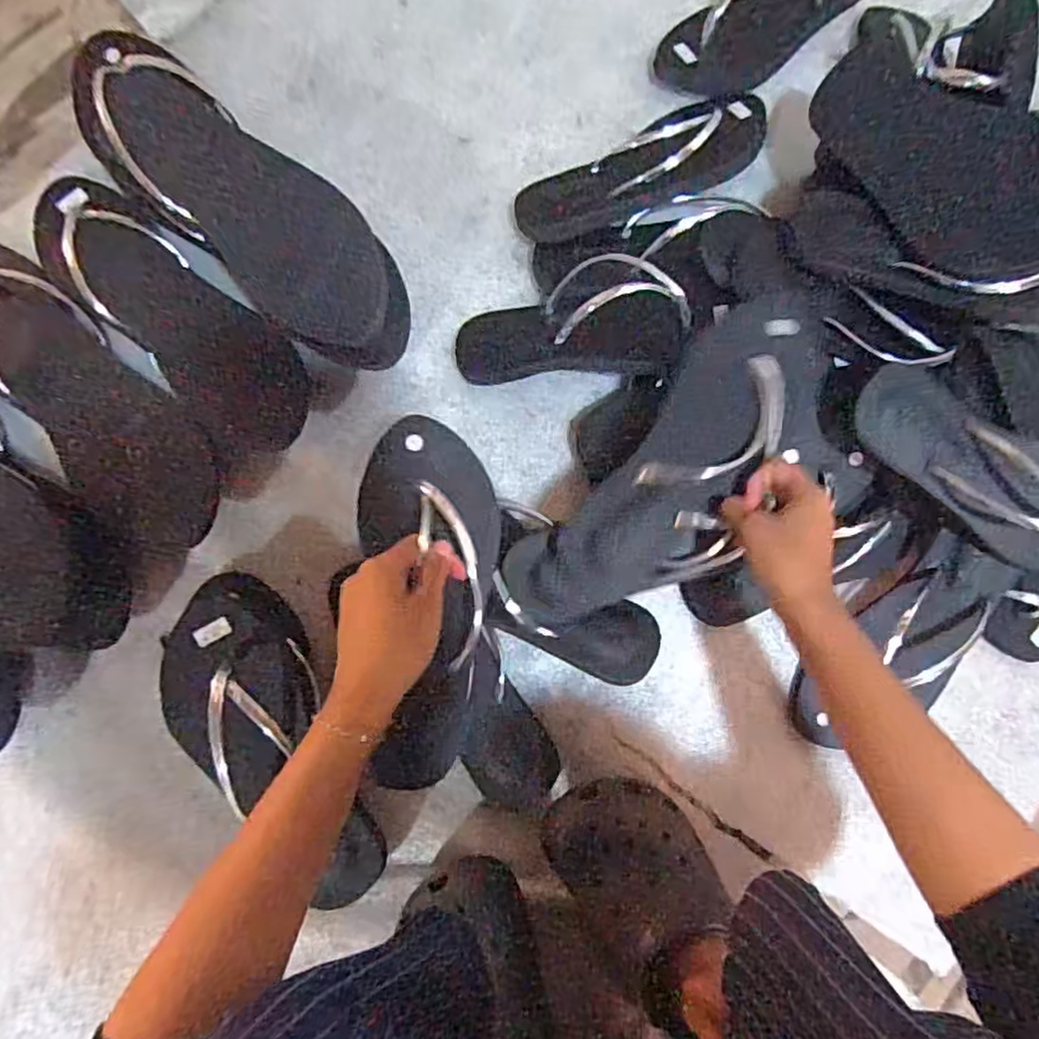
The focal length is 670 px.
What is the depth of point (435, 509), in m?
0.449
